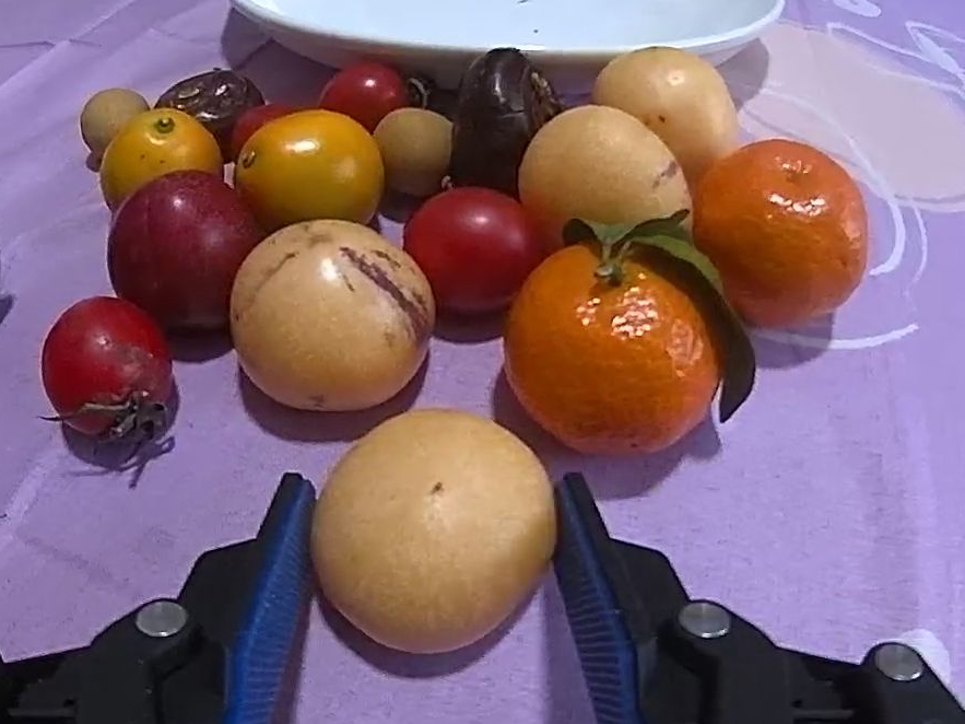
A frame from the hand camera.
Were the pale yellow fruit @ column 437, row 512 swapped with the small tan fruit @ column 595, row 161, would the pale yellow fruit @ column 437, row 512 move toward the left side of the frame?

no

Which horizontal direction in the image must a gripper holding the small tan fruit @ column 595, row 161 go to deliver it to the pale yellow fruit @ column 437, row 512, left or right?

left

